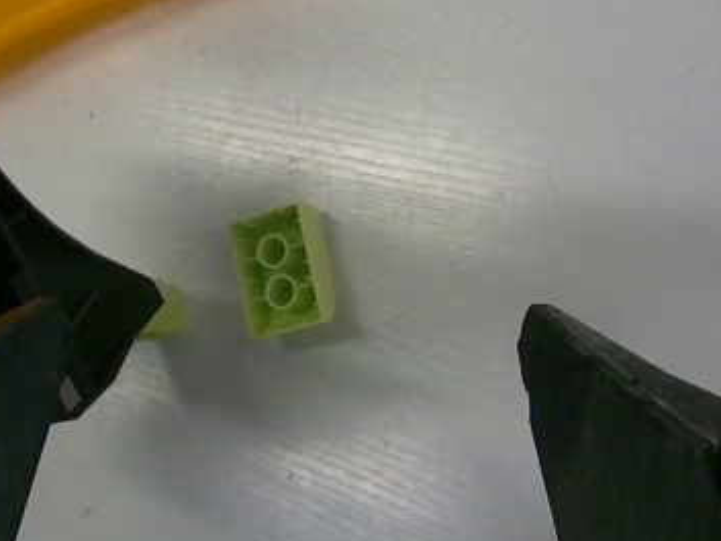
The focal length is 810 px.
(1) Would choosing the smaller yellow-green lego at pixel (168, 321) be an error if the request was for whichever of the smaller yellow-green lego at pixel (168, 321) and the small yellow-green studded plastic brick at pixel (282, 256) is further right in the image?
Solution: yes
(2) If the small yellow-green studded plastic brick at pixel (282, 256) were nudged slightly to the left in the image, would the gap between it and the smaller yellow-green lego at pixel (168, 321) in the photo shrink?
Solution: yes
